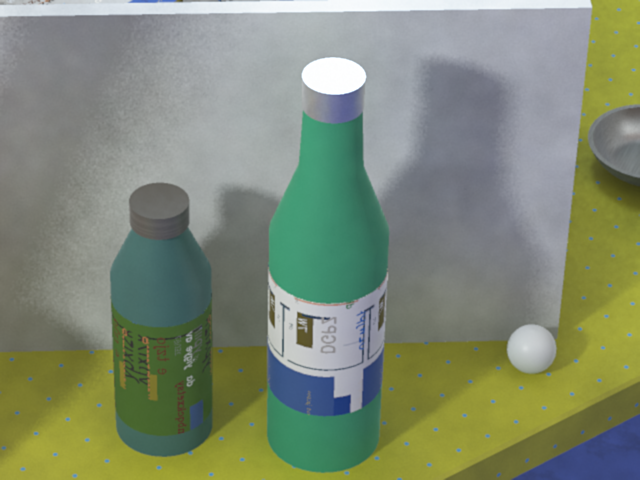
Query: Give me the depth of the bottle located at <327, 285>. I need it in feet.
Result: It's roughly 4.0 ft from the lens.
Query: Check which of point <585, 142> and point <222, 461> is farther from the camera.
Result: It's point <585, 142>.
Query: The ball located at <531, 349> — depth (feet)?
Result: The ball located at <531, 349> sits about 4.4 ft away.
